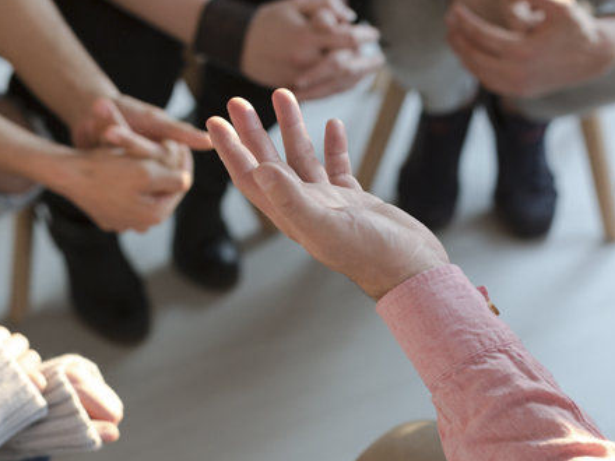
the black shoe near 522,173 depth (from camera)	136.2 cm
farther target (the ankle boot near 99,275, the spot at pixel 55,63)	The ankle boot near 99,275
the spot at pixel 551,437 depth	57.3 cm
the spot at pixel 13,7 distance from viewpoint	94.5 cm
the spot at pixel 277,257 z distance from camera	136.3 cm
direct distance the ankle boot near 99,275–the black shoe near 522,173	63.3 cm
